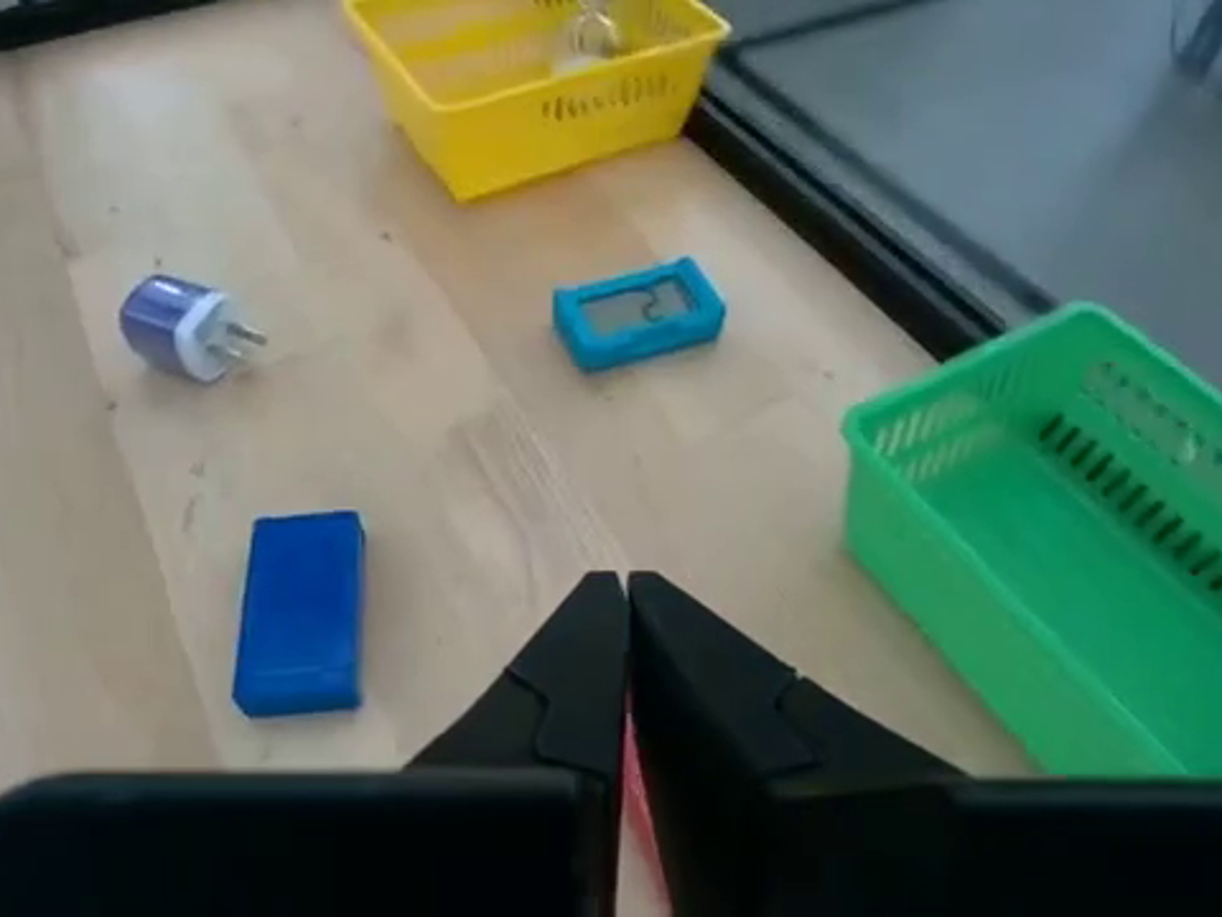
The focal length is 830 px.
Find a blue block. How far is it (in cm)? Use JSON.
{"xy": [296, 676], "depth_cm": 23.7}
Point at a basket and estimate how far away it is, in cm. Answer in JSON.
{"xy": [1101, 531], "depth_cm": 28.2}
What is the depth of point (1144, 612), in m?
0.265
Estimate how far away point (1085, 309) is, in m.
0.267
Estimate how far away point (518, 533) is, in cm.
28.5
